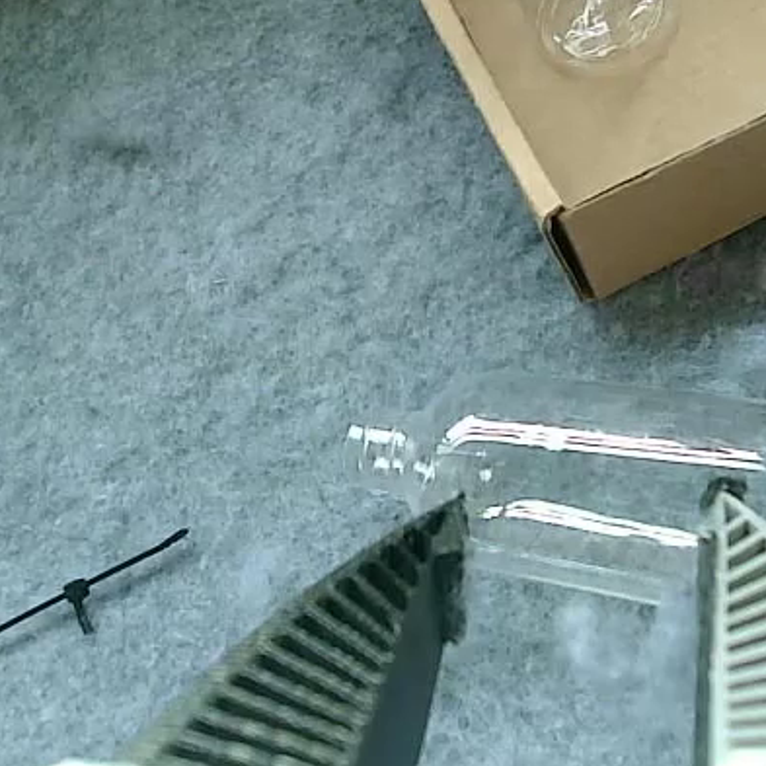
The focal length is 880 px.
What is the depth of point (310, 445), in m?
0.222
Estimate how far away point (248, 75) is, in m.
0.270
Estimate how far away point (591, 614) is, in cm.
18.8
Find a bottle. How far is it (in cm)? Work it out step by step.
Location: (581, 476)
Edge pixels: (615, 595), (644, 388)
Size in pixels = √((644 - 615)² + (595 - 388)²) = 209 px
Physical size ≈ 4.6 cm
Depth = focal length × physical size / size in pixels = 880 × 4.6 / 209 = 19.4 cm
